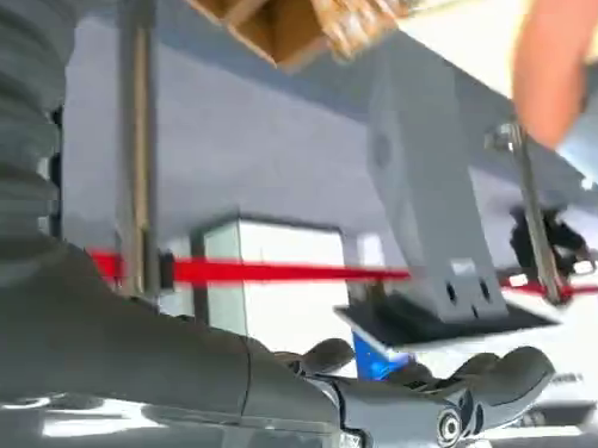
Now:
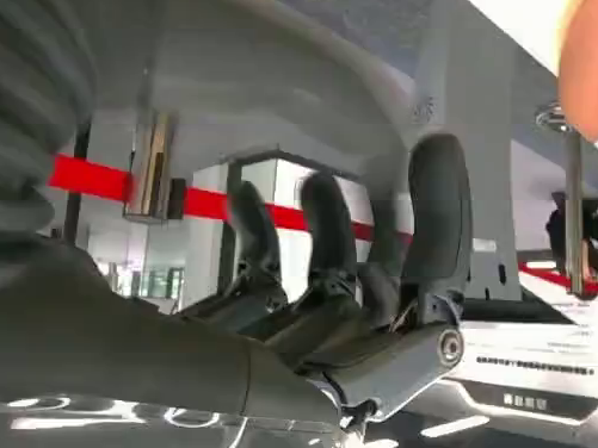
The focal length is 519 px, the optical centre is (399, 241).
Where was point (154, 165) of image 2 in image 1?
[141, 242]
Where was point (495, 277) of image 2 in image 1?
[479, 293]
